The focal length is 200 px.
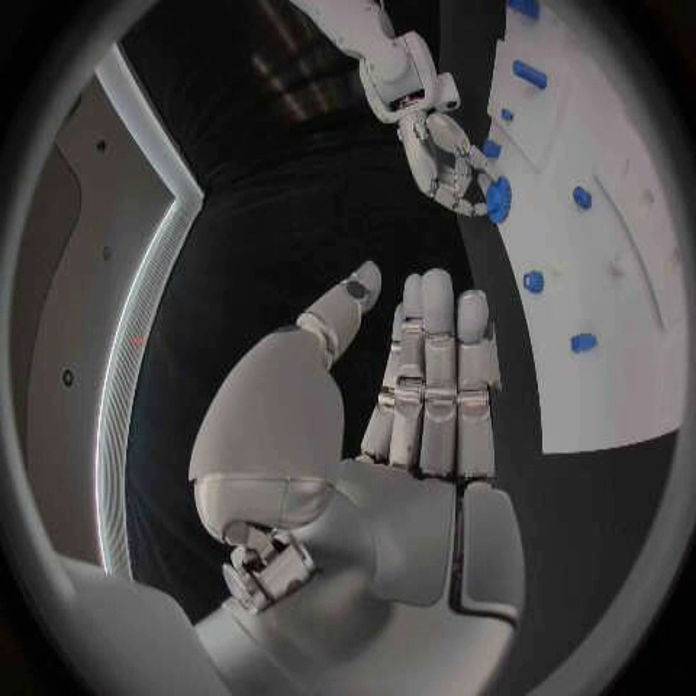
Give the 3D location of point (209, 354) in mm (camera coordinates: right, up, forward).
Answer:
(-641, -15, 756)

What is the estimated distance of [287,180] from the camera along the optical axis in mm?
991

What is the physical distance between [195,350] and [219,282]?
12.27 inches

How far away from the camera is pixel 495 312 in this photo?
0.298 meters

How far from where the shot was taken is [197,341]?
2.612 feet

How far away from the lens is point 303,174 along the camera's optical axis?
3.173 ft

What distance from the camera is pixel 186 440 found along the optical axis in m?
0.657

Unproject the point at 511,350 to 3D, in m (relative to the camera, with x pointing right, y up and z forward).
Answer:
(0.249, 0.000, 0.250)

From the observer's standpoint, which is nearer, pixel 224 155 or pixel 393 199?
pixel 393 199

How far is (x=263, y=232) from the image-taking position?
90.3 centimetres

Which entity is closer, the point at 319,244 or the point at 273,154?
the point at 319,244

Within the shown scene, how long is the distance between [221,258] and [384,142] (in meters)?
1.094

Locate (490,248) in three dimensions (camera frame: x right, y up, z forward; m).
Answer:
(0.257, 0.151, 0.294)

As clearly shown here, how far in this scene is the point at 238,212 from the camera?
40.87 inches

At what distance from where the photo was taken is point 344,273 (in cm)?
70.7

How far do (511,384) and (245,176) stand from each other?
174.5 cm

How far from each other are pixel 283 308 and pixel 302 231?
32.6 centimetres

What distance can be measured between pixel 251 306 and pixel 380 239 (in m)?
0.576

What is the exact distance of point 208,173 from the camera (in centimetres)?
111.8

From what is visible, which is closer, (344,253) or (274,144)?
(344,253)

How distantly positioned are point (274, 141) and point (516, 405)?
1.580 m
